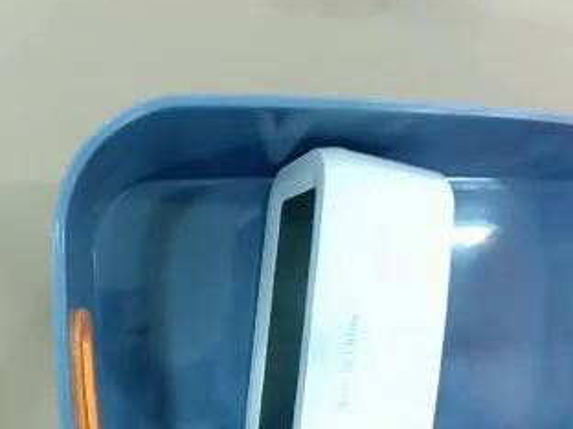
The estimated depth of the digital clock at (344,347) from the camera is twenty centimetres.
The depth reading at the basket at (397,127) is twenty-two centimetres.
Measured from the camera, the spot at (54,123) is twenty-seven centimetres away.
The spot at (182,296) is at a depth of twenty-six centimetres.
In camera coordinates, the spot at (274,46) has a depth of thirty centimetres.
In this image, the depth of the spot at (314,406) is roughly twenty centimetres.
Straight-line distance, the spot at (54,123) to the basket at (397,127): fourteen centimetres.
